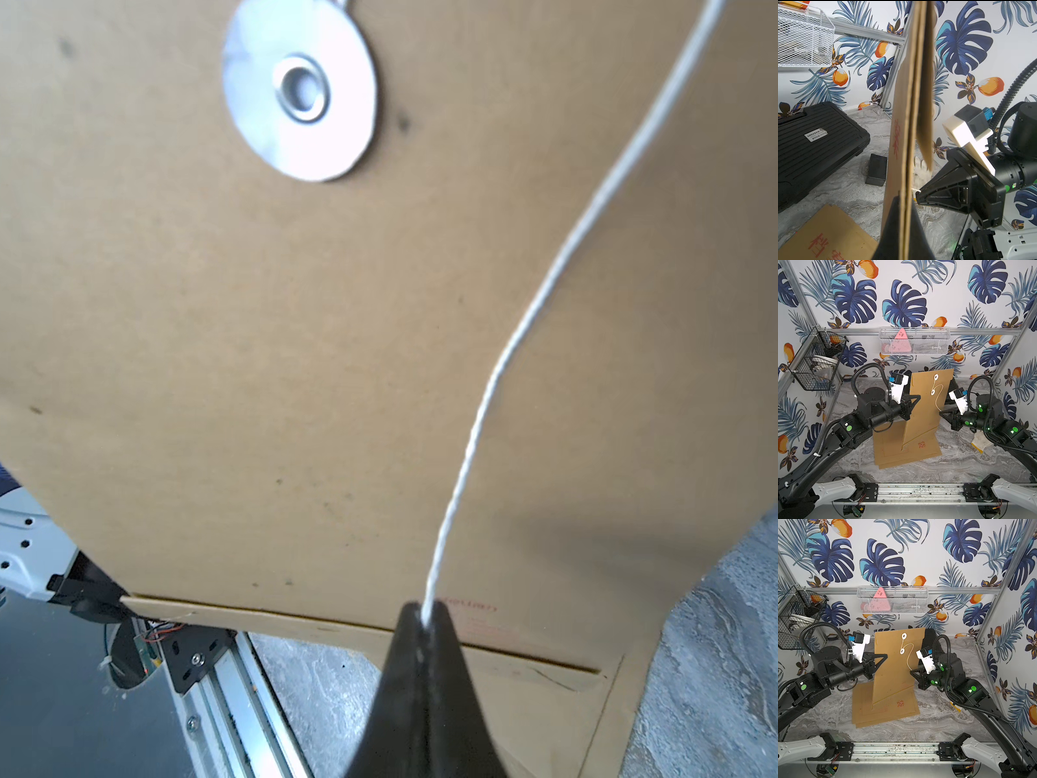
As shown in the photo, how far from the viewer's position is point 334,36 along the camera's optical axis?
65 mm

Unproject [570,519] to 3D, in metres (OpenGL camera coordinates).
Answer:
(0.055, -0.037, -0.128)

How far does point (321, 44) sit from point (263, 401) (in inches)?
3.04

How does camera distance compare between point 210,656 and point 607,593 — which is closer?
point 607,593

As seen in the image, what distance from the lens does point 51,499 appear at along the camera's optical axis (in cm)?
17.7

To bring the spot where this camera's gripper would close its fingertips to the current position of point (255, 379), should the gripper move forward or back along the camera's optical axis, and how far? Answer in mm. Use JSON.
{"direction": "forward", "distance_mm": 18}

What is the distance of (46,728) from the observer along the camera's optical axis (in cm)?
53.4

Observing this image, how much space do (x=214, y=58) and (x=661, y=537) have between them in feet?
0.508

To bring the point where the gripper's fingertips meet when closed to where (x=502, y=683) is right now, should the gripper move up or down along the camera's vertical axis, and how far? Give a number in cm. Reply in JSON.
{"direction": "down", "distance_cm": 17.9}

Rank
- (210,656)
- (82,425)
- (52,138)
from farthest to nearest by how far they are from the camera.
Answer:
(210,656)
(82,425)
(52,138)

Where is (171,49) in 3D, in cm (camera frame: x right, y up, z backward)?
(-3.4, 5.1, -7.2)

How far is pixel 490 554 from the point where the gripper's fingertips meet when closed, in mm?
58

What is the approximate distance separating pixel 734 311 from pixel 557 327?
0.033m

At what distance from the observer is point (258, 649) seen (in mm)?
477

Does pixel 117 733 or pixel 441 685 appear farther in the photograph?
pixel 117 733

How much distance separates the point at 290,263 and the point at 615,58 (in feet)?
0.210

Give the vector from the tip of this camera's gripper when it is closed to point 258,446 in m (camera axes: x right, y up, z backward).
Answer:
(-0.047, 0.033, -0.037)

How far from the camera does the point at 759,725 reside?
279 millimetres

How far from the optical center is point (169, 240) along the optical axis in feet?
0.307

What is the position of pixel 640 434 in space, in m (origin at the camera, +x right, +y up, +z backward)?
(0.062, -0.010, -0.102)

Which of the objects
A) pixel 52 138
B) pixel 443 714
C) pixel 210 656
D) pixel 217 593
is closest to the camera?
pixel 443 714

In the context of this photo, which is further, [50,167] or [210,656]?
[210,656]

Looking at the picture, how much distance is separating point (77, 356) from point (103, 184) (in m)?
0.051

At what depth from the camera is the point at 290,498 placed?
14.8cm

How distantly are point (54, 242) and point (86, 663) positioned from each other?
0.634m

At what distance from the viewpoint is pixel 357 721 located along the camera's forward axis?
398 mm

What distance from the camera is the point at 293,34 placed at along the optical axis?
0.067 metres
